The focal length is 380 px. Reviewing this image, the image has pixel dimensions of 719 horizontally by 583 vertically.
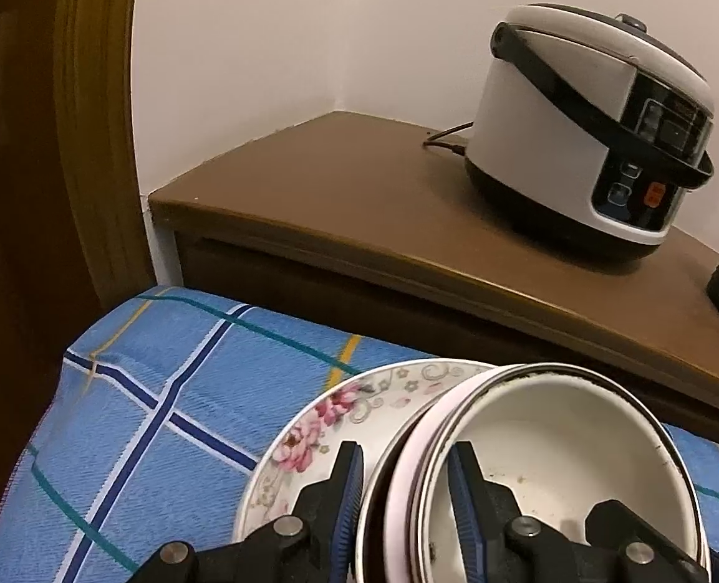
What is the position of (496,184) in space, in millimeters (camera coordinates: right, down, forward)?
(108, -90, 290)

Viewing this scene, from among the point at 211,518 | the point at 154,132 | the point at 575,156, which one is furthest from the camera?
the point at 154,132

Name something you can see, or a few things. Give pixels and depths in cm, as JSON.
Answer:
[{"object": "nested bowls", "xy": [574, 473], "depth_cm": 11.9}, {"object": "rice cooker", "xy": [585, 136], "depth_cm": 21.7}, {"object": "wooden cabinet", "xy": [367, 218], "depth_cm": 28.1}, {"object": "flowered plate", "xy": [323, 424], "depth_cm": 15.0}, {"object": "checked cloth", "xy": [137, 424], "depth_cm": 17.0}]

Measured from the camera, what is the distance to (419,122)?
57.0 centimetres

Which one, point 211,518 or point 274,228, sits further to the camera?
point 274,228

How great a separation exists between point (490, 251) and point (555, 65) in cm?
15.1

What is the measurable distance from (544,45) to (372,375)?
0.254 meters

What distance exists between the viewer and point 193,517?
14.0 cm

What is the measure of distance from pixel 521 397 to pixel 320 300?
0.641 feet

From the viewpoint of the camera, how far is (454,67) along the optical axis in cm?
50.1

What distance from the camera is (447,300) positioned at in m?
0.249

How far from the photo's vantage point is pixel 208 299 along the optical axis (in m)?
0.257

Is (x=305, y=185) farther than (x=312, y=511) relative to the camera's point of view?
Yes

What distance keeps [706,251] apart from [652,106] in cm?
44.0

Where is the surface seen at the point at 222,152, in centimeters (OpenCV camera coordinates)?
(-14.5, -15.0, 36.8)

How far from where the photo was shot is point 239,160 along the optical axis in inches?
14.04

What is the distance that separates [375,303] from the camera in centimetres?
27.3

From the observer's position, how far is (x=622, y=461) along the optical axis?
0.107 metres
